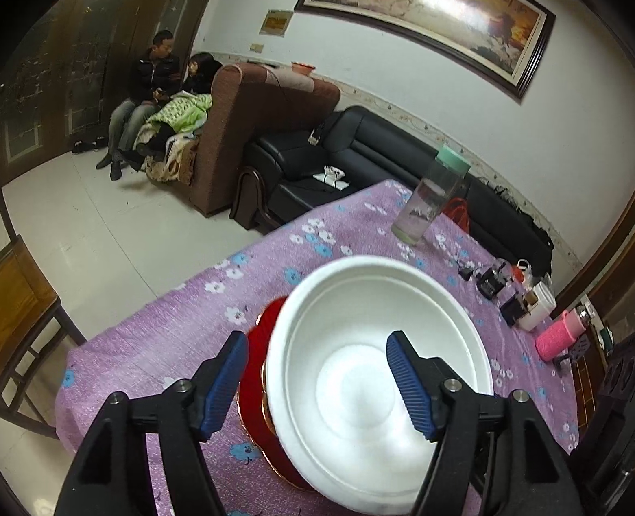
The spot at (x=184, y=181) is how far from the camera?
129 centimetres
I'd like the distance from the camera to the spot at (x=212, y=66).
145 centimetres
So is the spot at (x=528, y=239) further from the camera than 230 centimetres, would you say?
No
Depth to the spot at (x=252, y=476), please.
13 centimetres
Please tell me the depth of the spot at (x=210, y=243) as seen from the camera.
130 centimetres
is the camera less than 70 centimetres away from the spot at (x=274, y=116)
No
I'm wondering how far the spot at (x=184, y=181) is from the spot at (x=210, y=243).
43 centimetres
